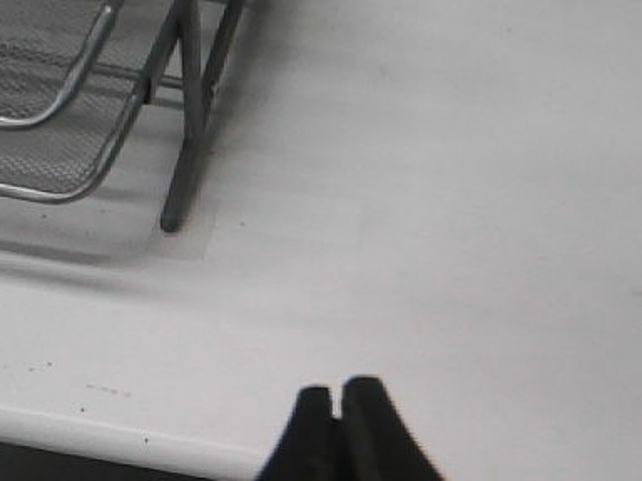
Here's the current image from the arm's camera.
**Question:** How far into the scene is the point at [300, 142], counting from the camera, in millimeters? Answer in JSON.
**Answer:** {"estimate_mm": 468}

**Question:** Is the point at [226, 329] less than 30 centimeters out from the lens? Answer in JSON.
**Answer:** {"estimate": false}

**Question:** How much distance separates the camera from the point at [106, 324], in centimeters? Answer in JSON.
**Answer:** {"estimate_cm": 39.4}

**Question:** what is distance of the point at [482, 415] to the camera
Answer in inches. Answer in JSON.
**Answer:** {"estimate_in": 14.8}

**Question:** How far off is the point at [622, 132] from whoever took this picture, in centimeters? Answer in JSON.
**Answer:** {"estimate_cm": 48.5}

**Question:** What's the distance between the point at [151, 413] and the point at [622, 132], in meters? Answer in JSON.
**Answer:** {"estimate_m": 0.312}

